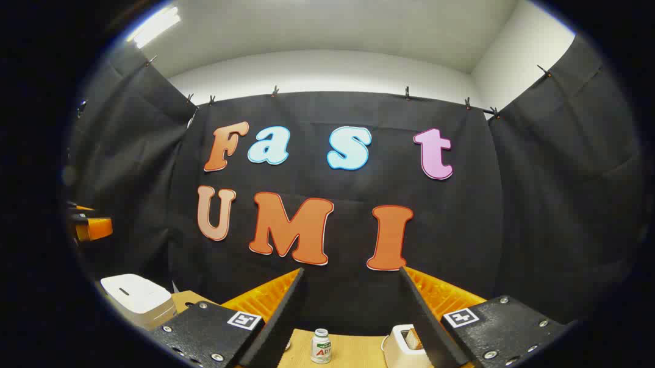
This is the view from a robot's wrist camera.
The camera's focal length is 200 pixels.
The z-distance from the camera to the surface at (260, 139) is 36.1 in.
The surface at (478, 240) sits 23.4 in from the camera.
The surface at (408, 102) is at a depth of 33.9 in.
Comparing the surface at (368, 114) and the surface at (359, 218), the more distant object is the surface at (368, 114).
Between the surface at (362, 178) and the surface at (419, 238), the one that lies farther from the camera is the surface at (362, 178).
